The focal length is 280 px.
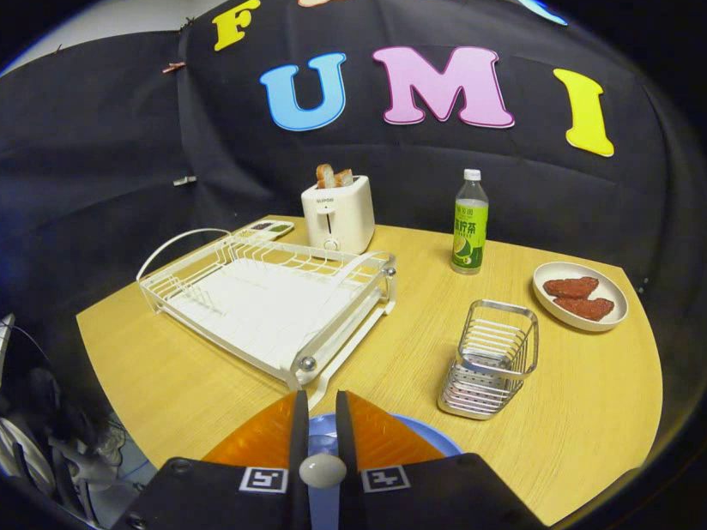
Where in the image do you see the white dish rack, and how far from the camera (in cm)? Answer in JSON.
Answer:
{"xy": [270, 299], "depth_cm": 46.2}

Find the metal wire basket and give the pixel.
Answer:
(490, 358)

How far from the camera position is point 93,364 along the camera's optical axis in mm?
300

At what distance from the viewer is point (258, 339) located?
364mm

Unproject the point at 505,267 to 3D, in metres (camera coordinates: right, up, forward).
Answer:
(0.306, 0.000, 0.505)

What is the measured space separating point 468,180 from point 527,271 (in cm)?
23.4

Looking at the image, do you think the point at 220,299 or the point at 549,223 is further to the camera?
the point at 549,223

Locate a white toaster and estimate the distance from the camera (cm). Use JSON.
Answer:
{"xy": [338, 213], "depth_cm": 53.1}

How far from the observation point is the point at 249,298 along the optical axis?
471 mm

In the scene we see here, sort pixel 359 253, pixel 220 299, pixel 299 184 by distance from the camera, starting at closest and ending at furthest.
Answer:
pixel 220 299 < pixel 359 253 < pixel 299 184

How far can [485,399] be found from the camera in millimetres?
212

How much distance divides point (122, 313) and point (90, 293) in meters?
0.525

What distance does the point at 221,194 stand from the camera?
1.021m

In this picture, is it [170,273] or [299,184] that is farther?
[299,184]

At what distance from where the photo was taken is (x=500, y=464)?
0.541 feet

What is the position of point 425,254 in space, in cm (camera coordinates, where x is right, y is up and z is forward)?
(15.3, 2.7, 58.7)

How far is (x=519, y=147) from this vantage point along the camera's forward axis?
1.816 ft

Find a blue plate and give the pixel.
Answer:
[446, 448]

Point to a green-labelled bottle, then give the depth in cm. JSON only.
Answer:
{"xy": [470, 222], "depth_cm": 44.8}

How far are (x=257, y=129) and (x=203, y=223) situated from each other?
51.7 centimetres

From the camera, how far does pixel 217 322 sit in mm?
405

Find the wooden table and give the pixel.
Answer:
(567, 416)

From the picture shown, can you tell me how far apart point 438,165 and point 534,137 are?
28.9cm
